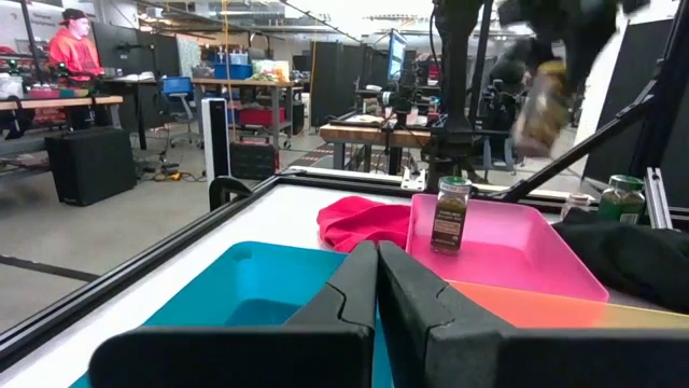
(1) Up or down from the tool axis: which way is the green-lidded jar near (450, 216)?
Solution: down
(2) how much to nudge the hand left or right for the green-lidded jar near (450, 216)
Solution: 13.5 centimetres right
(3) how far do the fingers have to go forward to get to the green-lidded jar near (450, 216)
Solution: 36.0 centimetres
